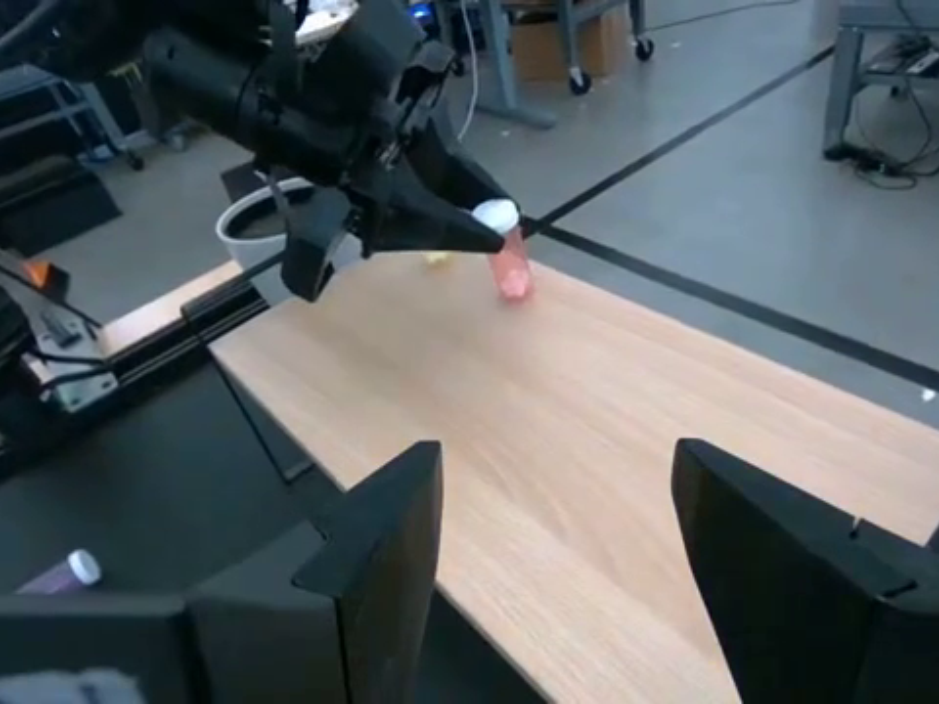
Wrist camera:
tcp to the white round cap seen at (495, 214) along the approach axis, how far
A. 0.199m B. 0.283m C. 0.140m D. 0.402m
B

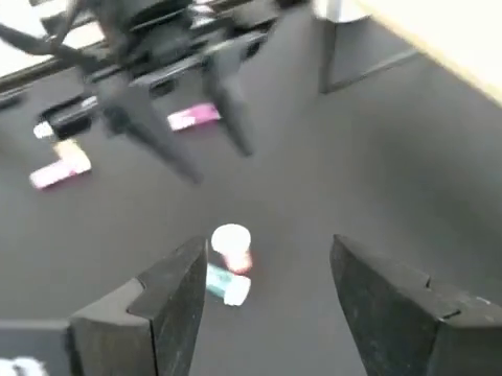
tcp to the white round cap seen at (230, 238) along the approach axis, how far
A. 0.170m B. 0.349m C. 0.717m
A

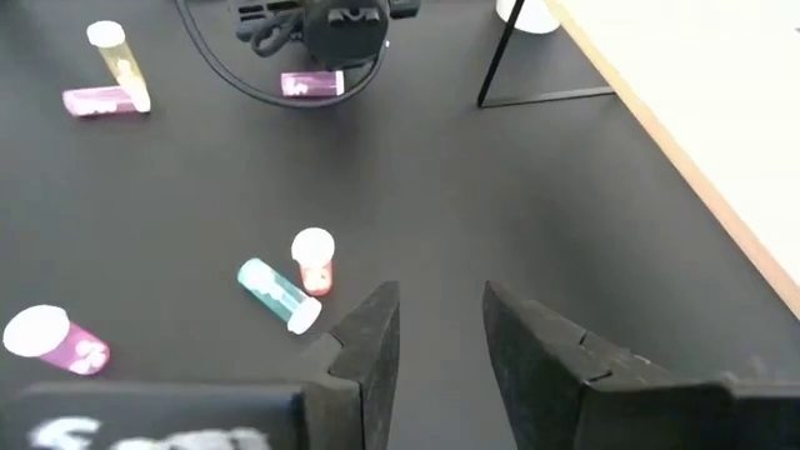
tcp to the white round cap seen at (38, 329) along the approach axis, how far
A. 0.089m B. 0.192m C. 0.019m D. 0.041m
A

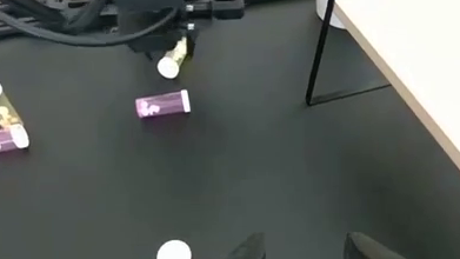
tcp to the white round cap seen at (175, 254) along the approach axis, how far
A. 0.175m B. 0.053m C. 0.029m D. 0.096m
A

